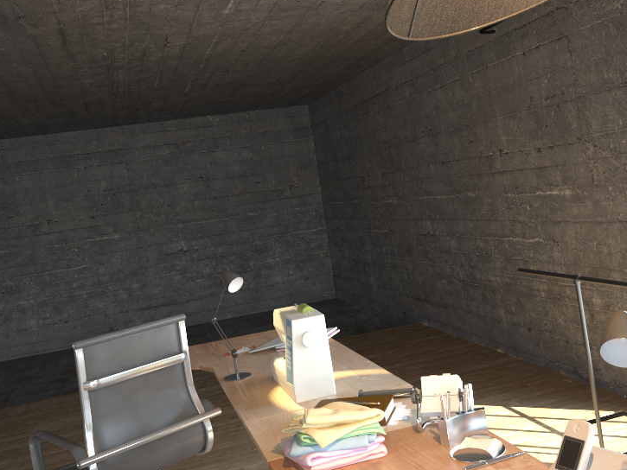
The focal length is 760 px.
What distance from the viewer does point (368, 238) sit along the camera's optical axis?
8.41m

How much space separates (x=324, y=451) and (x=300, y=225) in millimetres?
8222

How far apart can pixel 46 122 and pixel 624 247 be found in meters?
6.27

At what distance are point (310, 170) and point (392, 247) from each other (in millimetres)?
2711

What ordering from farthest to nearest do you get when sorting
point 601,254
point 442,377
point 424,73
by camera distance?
point 424,73 > point 601,254 > point 442,377

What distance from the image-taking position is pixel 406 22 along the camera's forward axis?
106 centimetres

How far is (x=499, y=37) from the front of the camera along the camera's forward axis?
494 cm

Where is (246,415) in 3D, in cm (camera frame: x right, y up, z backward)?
(-21, -56, -246)

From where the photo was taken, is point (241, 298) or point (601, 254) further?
point (241, 298)

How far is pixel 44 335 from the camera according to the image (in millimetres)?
9367

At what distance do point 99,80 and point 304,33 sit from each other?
185 centimetres

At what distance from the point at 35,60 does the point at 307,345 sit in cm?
350

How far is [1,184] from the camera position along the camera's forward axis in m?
9.20

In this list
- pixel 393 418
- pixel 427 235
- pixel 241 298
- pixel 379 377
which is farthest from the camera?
pixel 241 298

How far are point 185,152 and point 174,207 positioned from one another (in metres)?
0.71

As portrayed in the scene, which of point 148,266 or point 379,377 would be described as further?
point 148,266

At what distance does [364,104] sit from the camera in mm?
7822

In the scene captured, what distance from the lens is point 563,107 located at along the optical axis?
4374 millimetres

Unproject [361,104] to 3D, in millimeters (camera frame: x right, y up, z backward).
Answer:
(500, 1368, -7929)

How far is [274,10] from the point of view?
4571 mm

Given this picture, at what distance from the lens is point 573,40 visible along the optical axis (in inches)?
164

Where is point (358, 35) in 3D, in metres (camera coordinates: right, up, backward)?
(0.34, 1.52, -5.73)

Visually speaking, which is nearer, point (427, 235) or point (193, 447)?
point (193, 447)
